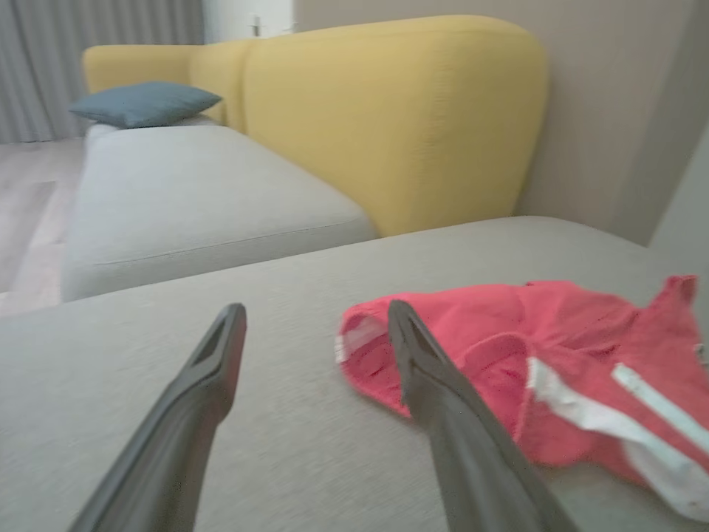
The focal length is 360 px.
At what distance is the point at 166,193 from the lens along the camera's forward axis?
0.67m

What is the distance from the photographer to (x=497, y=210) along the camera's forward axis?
814mm

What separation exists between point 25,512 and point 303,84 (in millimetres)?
1049

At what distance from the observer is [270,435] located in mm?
230

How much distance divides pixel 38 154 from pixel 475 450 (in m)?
3.37

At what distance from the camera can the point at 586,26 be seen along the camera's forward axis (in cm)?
69.7

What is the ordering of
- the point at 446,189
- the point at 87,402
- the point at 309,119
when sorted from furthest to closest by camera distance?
the point at 309,119 → the point at 446,189 → the point at 87,402

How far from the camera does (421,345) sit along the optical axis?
0.09 metres

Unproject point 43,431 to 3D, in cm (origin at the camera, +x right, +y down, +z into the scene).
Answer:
(-21.0, 11.2, 21.3)

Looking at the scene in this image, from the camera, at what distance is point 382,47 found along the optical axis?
72.7 cm

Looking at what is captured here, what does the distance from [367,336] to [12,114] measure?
3795 millimetres

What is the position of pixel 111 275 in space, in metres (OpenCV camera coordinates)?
(-0.364, 0.013, 0.502)

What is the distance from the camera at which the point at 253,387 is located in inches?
10.35

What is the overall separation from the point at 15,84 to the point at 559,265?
3816mm

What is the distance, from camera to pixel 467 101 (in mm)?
644

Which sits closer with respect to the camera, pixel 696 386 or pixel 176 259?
pixel 696 386

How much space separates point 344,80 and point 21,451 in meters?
0.84

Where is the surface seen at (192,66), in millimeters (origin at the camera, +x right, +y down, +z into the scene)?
(-1055, -1304, 2282)

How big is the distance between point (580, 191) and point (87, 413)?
863 millimetres

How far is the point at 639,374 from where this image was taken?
0.27 metres

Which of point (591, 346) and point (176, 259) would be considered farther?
point (176, 259)

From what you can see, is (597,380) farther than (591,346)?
No

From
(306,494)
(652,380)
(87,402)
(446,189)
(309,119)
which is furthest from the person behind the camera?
(309,119)
